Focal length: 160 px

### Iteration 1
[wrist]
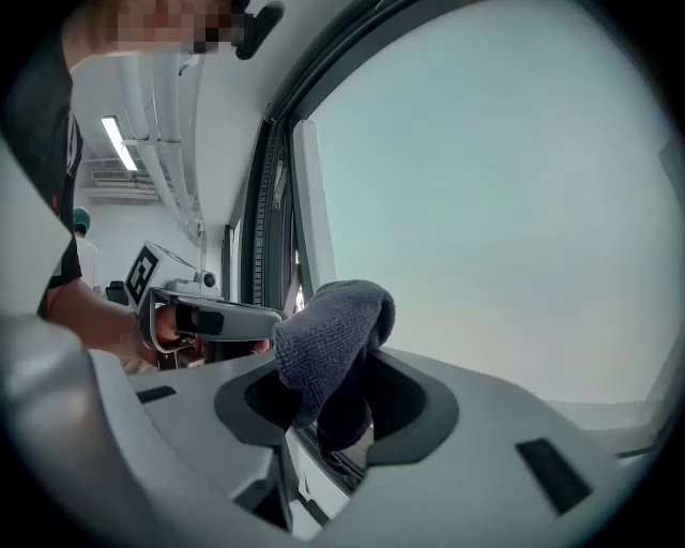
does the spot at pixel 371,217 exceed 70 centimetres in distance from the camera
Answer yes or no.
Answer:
No
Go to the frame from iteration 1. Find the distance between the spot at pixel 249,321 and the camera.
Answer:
12.2 centimetres
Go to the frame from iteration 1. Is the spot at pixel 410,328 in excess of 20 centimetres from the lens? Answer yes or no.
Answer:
Yes

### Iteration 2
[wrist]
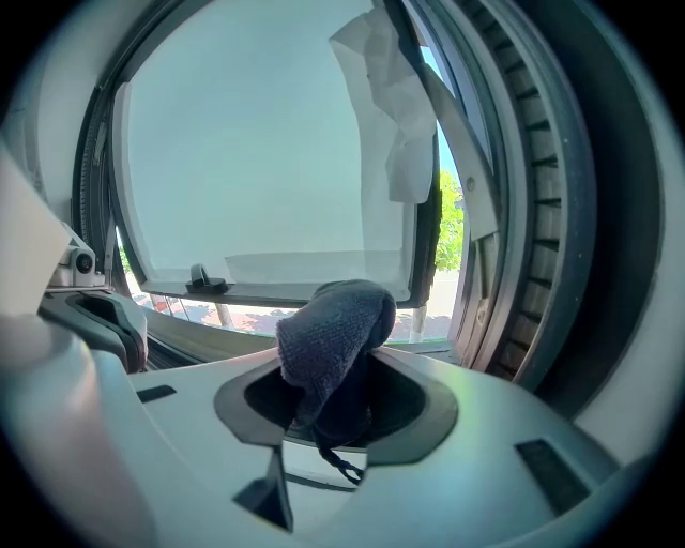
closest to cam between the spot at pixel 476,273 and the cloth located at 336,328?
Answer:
The cloth located at 336,328
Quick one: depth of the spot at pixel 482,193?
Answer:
7.9 centimetres
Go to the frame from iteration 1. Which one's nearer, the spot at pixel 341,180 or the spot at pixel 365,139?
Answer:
The spot at pixel 365,139
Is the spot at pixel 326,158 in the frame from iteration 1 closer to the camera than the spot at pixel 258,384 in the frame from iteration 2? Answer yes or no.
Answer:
No
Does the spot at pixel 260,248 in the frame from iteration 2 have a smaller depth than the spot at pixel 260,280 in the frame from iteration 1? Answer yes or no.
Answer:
Yes
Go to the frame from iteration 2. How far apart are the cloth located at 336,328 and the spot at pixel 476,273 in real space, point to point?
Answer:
15.1 centimetres
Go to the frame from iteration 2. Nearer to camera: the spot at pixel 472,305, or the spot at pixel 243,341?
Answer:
The spot at pixel 472,305
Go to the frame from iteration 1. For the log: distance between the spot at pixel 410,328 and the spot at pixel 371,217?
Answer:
21.4 centimetres
